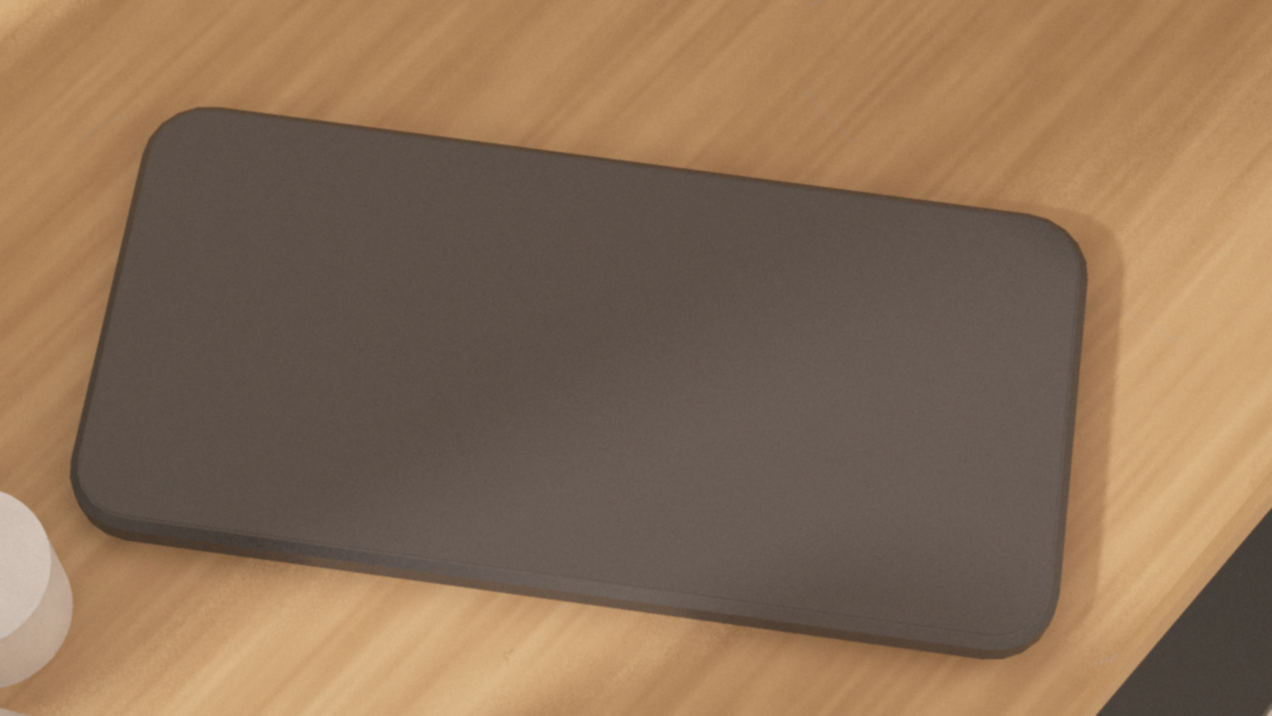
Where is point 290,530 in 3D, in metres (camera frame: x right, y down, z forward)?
(-0.055, 0.028, 0.476)

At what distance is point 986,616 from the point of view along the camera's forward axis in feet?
1.548

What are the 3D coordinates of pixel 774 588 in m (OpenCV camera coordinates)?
(0.022, 0.037, 0.473)

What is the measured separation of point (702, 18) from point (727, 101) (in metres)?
0.017

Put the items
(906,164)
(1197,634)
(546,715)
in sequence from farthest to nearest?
(1197,634) → (906,164) → (546,715)

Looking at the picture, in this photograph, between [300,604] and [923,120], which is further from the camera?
[923,120]

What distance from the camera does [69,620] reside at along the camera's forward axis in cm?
47.7

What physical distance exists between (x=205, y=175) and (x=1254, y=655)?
0.540m

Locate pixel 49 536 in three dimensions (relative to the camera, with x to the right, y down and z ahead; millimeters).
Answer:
(-96, 29, 484)

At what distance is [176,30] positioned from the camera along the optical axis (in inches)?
20.55

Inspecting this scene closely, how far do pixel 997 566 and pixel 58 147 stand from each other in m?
0.176

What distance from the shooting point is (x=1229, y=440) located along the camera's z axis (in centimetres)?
49.3

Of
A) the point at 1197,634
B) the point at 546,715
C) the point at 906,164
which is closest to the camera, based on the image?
the point at 546,715

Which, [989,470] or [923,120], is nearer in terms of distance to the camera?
[989,470]

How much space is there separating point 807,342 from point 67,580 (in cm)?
12.7

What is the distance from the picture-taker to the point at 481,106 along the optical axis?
20.34 inches

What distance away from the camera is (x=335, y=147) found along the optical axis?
504 mm

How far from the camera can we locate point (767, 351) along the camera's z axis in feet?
1.607

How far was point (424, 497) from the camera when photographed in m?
0.479

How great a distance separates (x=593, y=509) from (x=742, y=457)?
0.085ft

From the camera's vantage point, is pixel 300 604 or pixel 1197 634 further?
pixel 1197 634

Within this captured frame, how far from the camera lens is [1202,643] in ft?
3.196

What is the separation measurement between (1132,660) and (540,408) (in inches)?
4.18
